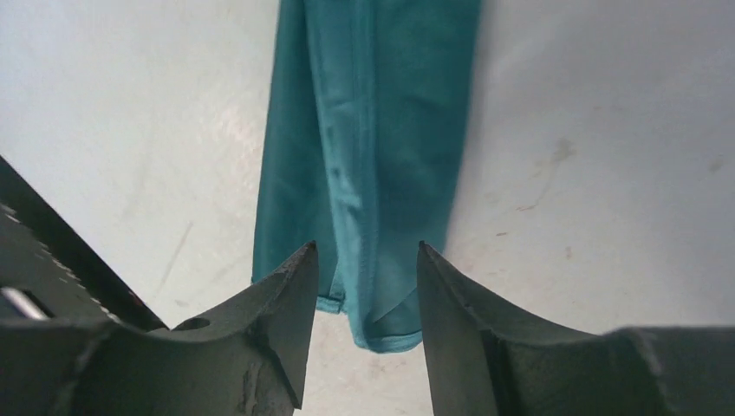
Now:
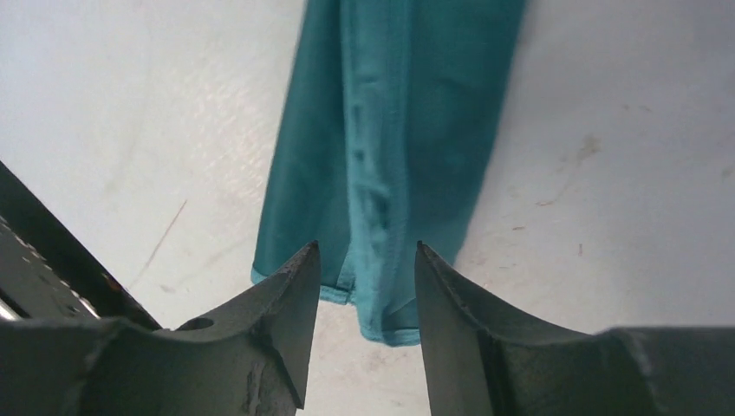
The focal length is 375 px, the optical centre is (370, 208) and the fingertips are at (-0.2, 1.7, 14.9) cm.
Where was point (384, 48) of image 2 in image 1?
[349, 72]
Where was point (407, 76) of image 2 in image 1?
[376, 96]
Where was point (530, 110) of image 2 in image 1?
[499, 118]
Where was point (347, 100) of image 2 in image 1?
[322, 123]
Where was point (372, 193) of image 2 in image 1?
[350, 207]
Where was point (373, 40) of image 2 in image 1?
[338, 65]
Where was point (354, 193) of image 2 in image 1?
[335, 208]
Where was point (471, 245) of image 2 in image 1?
[455, 253]
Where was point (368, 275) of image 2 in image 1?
[356, 284]
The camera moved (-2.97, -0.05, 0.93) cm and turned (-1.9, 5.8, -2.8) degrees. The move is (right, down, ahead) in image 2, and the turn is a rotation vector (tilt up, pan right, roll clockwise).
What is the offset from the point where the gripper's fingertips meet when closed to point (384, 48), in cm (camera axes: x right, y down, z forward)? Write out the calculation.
In image 1: (349, 72)
Lens distortion: small
Corrected for the turn = (349, 72) rotated by (1.9, -5.8, 2.8) degrees = (317, 54)
Parallax in x = 317 − 384 = -67 px
Pixels from centre = 317 − 370 = -53 px
Depth = (focal length × move right − pixels from centre × move ahead) / parallax = (375 × (-2.97) − (-53) × 0.93) / (-67) = (-1113.75 − (-49.29)) / (-67) = -1064.46 / (-67) = 15.9 cm
Right of the camera = (x − centre x) × depth / focal length = (384 − 370) × 15.9 / 375 = 0.6 cm
Down from the camera = (y − centre y) × depth / focal length = (48 − 208) × 15.9 / 375 = -6.8 cm
From the fingertips = (right, down, depth) − fingertips = (0.6, -6.8, 15.9) − (-0.2, 1.7, 14.9) = (0.8, -8.5, 1.0) cm
Between the fingers? no
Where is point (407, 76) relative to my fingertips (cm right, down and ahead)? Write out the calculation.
In image 1: (376, 96)
Lens distortion: small
Corrected for the turn = (376, 96) rotated by (1.9, -5.8, 2.8) degrees = (344, 81)
Parallax in x = 344 − 407 = -63 px
Pixels from centre = 344 − 370 = -26 px
Depth = (focal length × move right − pixels from centre × move ahead) / parallax = (375 × (-2.97) − (-26) × 0.93) / (-63) = (-1113.75 − (-24.18)) / (-63) = -1089.57 / (-63) = 17.3 cm
Right of the camera = (x − centre x) × depth / focal length = (407 − 370) × 17.3 / 375 = 1.7 cm
Down from the camera = (y − centre y) × depth / focal length = (76 − 208) × 17.3 / 375 = -6.1 cm
From the fingertips = (right, down, depth) − fingertips = (1.7, -6.1, 17.3) − (-0.2, 1.7, 14.9) = (1.9, -7.8, 2.4) cm
Between the fingers? no
